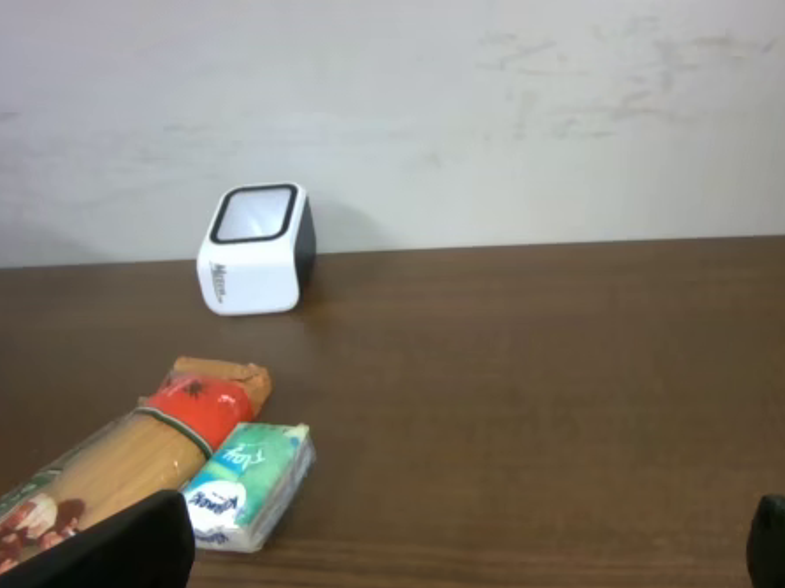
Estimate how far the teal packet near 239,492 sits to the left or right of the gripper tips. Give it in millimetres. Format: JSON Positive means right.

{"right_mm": -121}

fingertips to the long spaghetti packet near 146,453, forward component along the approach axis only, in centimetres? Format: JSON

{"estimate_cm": 19}

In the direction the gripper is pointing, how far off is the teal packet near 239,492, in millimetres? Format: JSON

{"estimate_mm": 161}

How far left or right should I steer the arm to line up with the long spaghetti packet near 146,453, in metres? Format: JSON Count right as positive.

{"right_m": -0.19}

